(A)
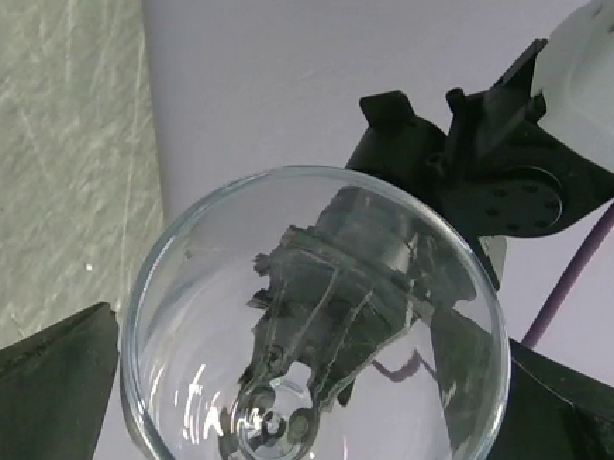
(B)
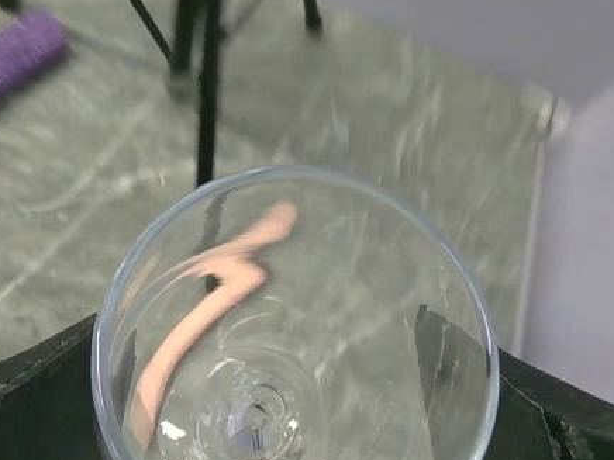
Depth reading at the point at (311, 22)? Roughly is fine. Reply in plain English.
Approximately 55 centimeters.
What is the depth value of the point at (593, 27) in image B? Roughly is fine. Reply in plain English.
It's roughly 53 centimeters from the lens.
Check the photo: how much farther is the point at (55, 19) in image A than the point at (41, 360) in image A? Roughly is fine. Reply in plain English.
Approximately 34 centimeters.
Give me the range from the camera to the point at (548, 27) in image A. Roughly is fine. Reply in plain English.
Roughly 51 centimeters from the viewpoint.
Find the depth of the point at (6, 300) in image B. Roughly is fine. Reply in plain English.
It's roughly 39 centimeters from the lens.
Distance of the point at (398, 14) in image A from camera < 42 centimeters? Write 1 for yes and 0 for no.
0
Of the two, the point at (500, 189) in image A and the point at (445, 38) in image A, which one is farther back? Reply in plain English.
The point at (445, 38) in image A is further.
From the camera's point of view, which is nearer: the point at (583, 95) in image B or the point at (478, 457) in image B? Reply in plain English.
I'd say the point at (478, 457) in image B.
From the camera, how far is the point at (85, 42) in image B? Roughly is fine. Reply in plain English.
Somewhere near 49 centimeters.
